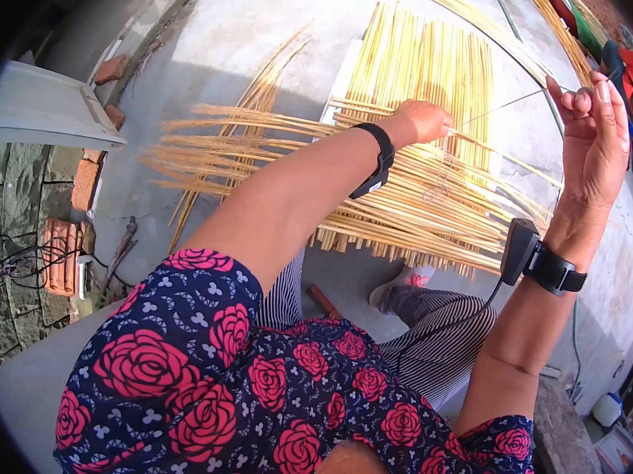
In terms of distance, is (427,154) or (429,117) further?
(427,154)

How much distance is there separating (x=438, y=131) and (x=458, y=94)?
249 millimetres

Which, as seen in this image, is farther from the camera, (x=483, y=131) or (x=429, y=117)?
(x=483, y=131)

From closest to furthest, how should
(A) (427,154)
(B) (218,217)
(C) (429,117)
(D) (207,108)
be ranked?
(B) (218,217)
(C) (429,117)
(A) (427,154)
(D) (207,108)

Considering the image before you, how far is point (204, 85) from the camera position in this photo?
0.668 m

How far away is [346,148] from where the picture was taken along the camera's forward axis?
23.5 cm

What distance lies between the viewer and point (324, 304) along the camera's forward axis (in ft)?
2.372

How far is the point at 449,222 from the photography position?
0.453 m

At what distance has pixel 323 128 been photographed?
17.92 inches

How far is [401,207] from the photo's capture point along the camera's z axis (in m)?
0.451

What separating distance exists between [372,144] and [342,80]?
0.980 ft

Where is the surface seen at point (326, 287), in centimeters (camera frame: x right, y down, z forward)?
(3.0, 15.8, 75.5)

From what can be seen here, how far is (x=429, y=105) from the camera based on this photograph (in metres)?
0.306

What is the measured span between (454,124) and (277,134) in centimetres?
50.6

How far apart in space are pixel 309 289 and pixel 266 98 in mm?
611

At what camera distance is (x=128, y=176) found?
69.3cm

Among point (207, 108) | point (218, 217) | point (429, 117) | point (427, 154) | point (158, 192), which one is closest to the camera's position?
point (218, 217)

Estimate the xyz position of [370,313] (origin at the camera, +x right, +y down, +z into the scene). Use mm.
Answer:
(176, 251, 758)

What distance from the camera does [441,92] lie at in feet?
1.391

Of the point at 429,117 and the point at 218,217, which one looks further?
the point at 429,117

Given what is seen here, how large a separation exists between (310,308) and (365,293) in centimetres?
18.2

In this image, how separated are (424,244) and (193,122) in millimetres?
589

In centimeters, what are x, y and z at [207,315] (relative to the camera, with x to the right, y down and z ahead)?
(-6.0, 4.2, 11.9)
